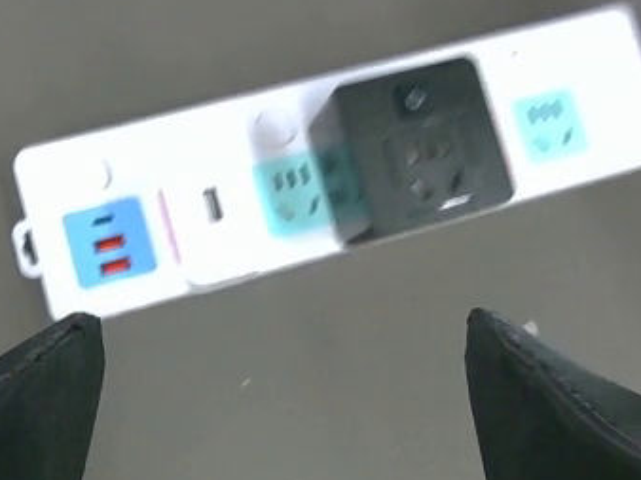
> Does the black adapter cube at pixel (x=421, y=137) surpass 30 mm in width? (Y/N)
Y
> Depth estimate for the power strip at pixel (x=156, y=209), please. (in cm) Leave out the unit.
32.1
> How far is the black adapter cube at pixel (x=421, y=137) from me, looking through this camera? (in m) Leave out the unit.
0.276
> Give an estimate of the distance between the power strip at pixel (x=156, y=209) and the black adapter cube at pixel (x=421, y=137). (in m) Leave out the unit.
0.118
